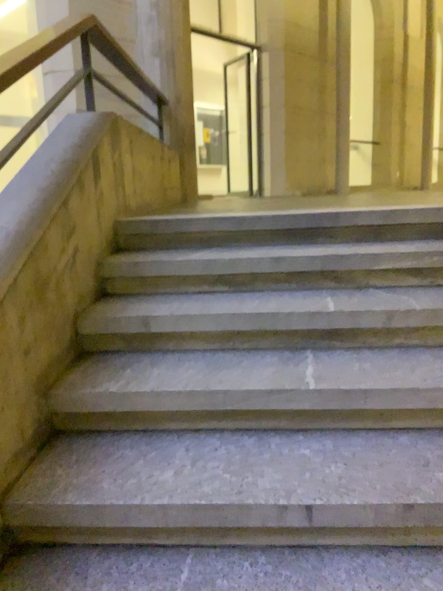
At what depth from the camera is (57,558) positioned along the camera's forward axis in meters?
1.23

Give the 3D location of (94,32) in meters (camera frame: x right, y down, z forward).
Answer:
(-0.61, -1.24, 2.38)

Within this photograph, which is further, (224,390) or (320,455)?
(224,390)

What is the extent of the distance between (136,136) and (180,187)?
1.65 meters

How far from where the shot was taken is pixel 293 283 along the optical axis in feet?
6.57

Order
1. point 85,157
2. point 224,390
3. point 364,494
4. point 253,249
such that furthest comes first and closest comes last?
point 253,249 → point 85,157 → point 224,390 → point 364,494

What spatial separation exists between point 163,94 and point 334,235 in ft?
9.92

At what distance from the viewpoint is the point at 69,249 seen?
5.85 feet

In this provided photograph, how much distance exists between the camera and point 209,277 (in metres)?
2.06

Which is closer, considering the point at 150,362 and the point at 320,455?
the point at 320,455

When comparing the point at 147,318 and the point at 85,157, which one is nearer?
the point at 147,318

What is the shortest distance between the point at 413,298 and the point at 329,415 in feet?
1.80

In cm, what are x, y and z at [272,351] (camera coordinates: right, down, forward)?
(19, 22, 177)

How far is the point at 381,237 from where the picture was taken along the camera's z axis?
90.1 inches

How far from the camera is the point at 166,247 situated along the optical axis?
7.43 feet

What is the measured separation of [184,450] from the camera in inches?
56.0

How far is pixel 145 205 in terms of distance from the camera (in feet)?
10.1

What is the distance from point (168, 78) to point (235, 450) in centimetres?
415

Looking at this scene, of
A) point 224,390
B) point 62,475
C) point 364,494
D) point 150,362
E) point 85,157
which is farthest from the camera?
point 85,157

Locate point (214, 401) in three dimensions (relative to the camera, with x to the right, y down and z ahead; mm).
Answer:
(-18, 340, 1493)

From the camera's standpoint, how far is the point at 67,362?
1705mm

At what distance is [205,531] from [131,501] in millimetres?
211

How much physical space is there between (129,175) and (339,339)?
1502 mm
